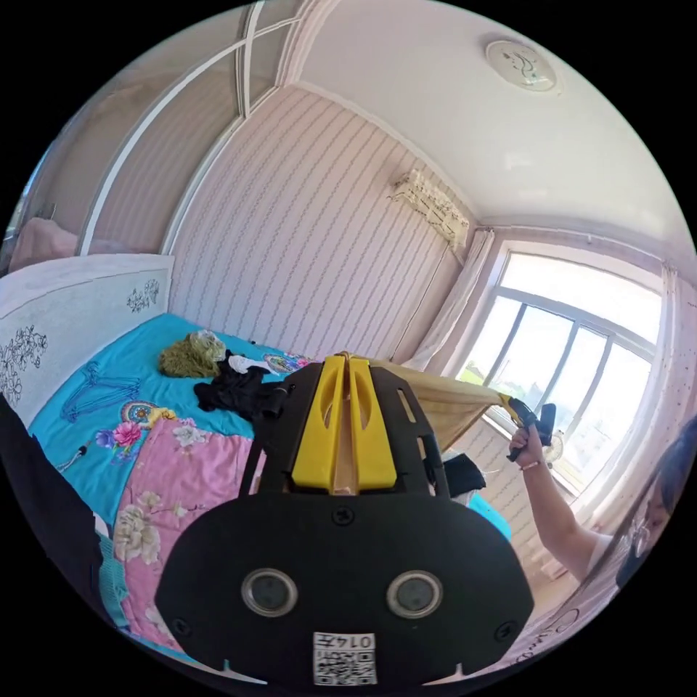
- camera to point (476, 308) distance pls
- 88.0 in or so.
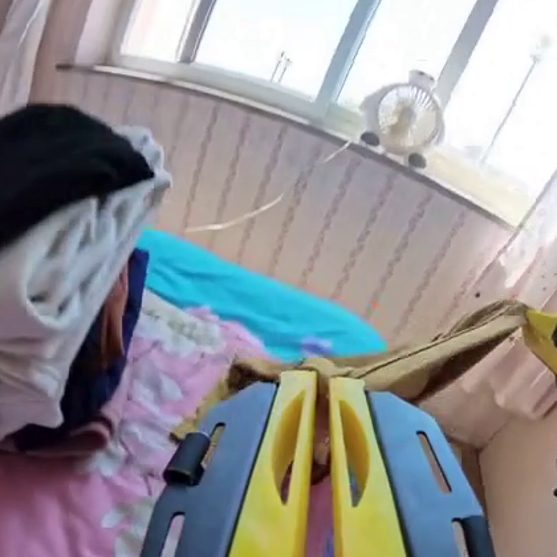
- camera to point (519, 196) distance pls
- 51.8 in or so.
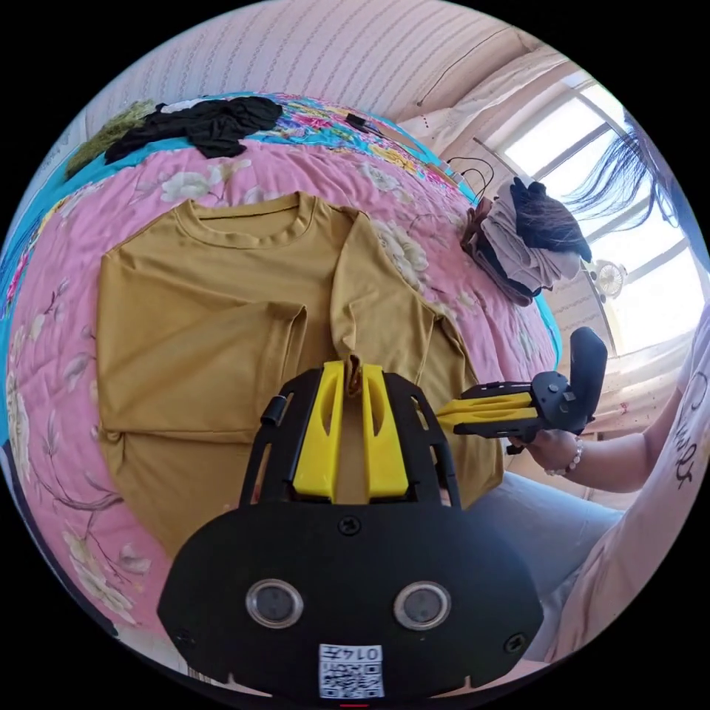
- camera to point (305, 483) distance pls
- 2.4 in or so.
